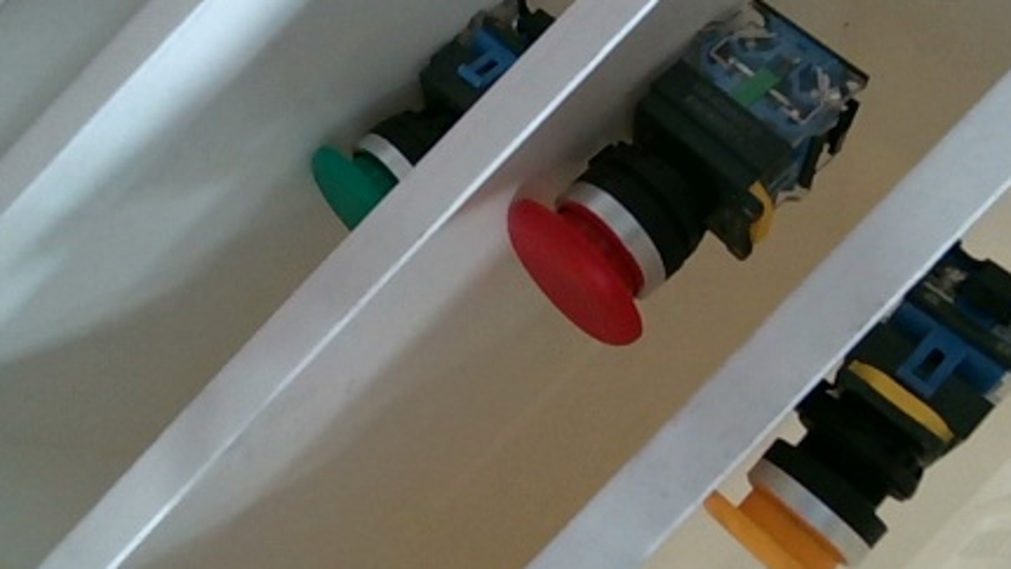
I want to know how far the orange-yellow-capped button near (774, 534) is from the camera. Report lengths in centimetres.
~18.5 centimetres.
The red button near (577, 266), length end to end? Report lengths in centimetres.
~3.9 centimetres.
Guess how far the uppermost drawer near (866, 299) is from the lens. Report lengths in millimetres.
~147 millimetres.
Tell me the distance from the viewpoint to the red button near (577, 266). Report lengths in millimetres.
~192 millimetres.
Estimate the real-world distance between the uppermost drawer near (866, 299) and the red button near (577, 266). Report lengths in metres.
~0.062 metres.
